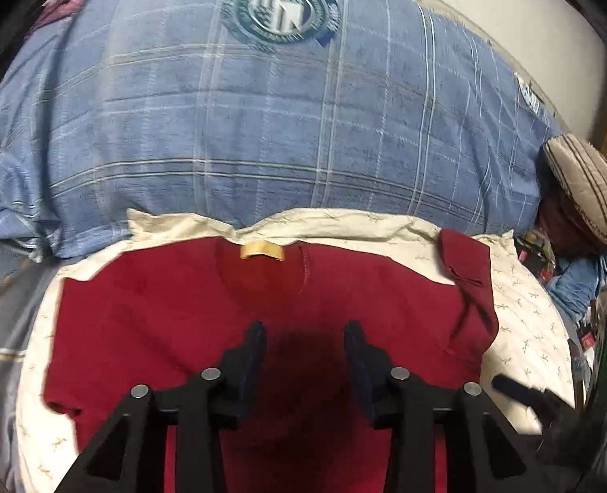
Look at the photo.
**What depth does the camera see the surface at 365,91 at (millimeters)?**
~283 millimeters

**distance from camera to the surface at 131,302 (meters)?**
~0.192 meters

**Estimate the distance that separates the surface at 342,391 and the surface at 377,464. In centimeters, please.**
~7.2 centimeters

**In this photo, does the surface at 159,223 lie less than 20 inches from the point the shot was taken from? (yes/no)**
Yes

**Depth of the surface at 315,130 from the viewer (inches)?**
~11.5 inches

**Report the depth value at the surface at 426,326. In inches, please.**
~9.2 inches

